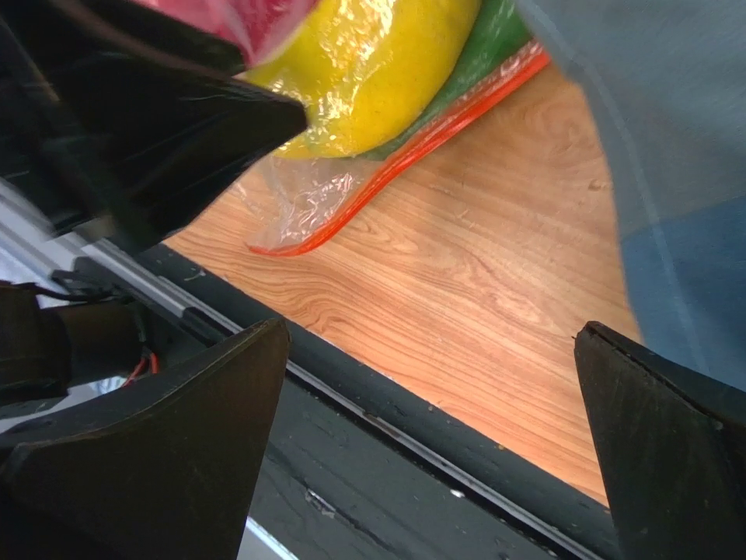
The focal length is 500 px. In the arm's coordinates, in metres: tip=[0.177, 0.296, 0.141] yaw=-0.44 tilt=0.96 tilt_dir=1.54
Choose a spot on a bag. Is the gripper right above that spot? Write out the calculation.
Bag: at (325, 187)
Where the gripper would land: (548, 304)
Offset right in the picture ~ -0.142 m
Offset up in the picture ~ 0.070 m
Picture right, in the arm's axes = (cos(yaw), sin(yaw)) = (cos(-0.44), sin(-0.44)) = (0.905, -0.426)
Picture up, in the arm's axes = (-sin(yaw), cos(yaw)) = (0.426, 0.905)
Move = offset right * picture right + offset up * picture up = -0.142 * (0.905, -0.426) + 0.070 * (0.426, 0.905) = (-0.099, 0.124) m
Target = tip + move = (0.177, 0.296) + (-0.099, 0.124) = (0.078, 0.420) m
Distance to move = sqrt((-0.099)**2 + 0.124**2) = 0.159 m
Lined up (within 0.02 m)? 0.159 >= 0.02, so no
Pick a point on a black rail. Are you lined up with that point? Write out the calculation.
Black rail: at (430, 432)
Where the gripper would land: (548, 304)
Offset right in the picture ~ -0.072 m
Offset up in the picture ~ -0.079 m
Picture right, in the arm's axes = (cos(yaw), sin(yaw)) = (cos(-0.44), sin(-0.44)) = (0.905, -0.426)
Picture up, in the arm's axes = (-sin(yaw), cos(yaw)) = (0.426, 0.905)
Move = offset right * picture right + offset up * picture up = -0.072 * (0.905, -0.426) + (-0.079) * (0.426, 0.905) = (-0.099, -0.041) m
Target = tip + move = (0.177, 0.296) + (-0.099, -0.041) = (0.078, 0.255) m
Distance to move = sqrt((-0.099)**2 + (-0.041)**2) = 0.107 m
Lined up (within 0.02 m)? 0.107 >= 0.02, so no
